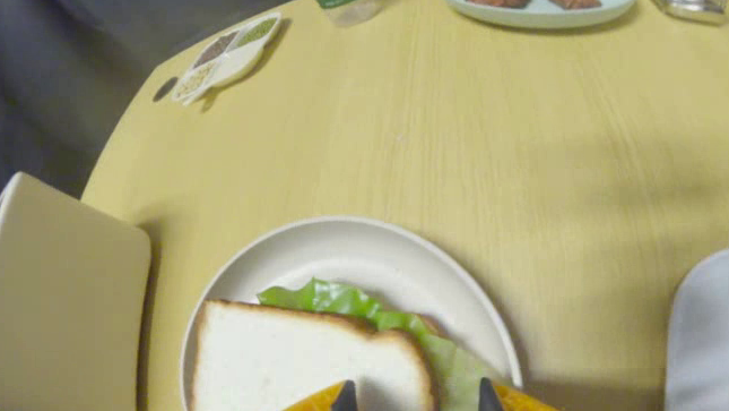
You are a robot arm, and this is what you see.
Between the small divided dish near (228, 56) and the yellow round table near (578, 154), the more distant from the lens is the small divided dish.
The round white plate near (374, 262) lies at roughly 21 centimeters from the camera.
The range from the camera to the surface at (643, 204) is 17 centimeters.
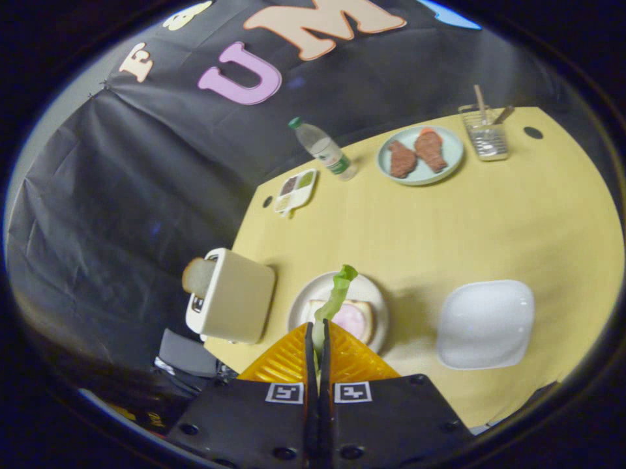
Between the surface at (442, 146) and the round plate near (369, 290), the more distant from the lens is the surface at (442, 146).
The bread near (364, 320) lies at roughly 31 centimeters from the camera.
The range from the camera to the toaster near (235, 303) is 41 centimeters.
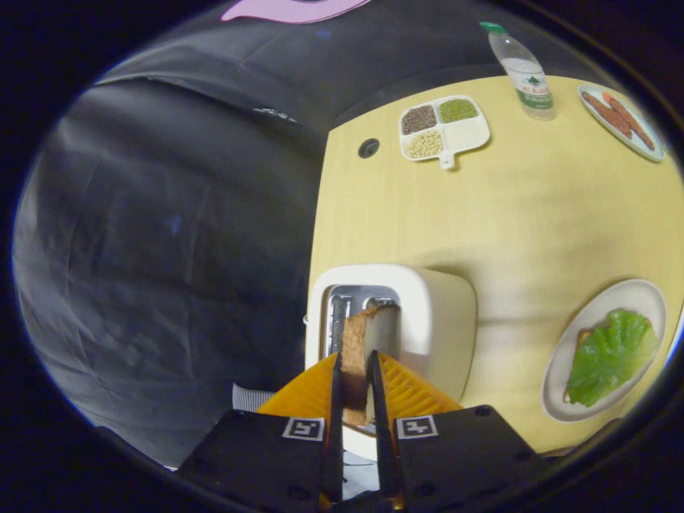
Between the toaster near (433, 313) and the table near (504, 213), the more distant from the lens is the table.
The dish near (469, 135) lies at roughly 27 centimeters from the camera.
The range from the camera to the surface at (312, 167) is 64 centimeters.
